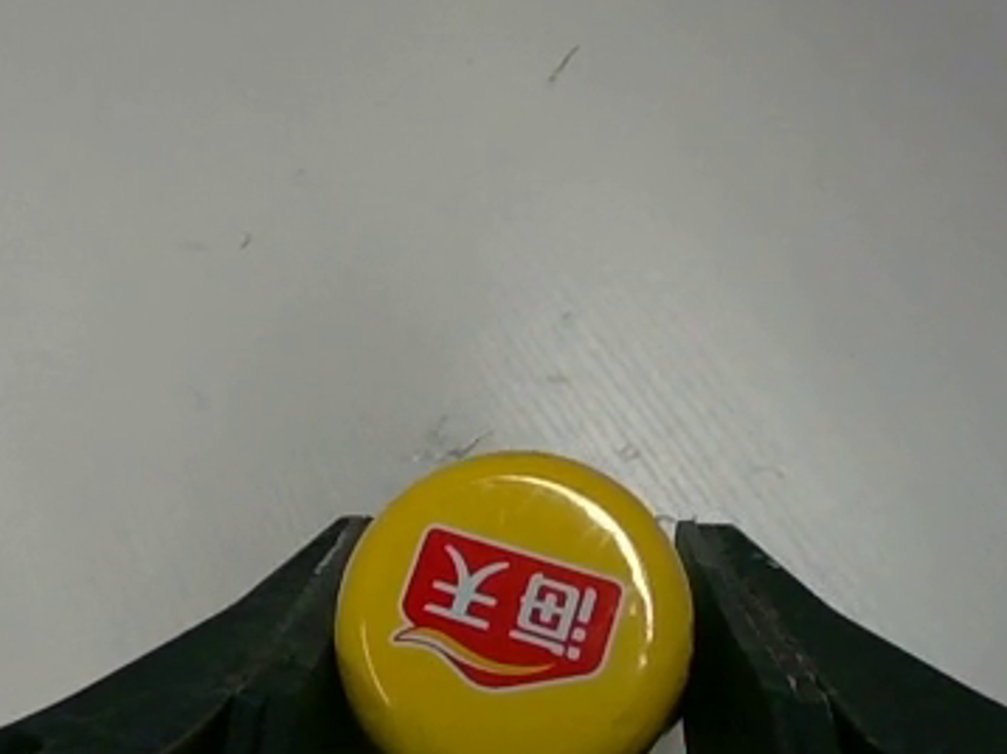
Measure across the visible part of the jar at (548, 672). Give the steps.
True span ≈ 2.8 cm
Edge pixels: (341, 672), (684, 672)
Span in pixels = 684 − 341 = 343 px
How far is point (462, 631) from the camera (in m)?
0.10
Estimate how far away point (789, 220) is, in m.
0.33
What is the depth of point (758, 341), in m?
0.32
